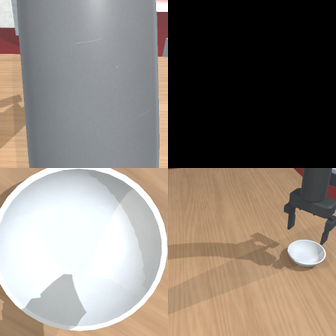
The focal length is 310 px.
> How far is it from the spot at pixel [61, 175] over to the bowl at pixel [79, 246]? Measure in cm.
Approx. 4.9 cm.
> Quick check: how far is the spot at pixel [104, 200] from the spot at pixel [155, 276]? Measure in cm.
Approx. 5.3 cm.
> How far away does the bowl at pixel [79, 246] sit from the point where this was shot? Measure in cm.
Approx. 19.2 cm.
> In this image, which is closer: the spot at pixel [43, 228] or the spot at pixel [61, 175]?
The spot at pixel [61, 175].
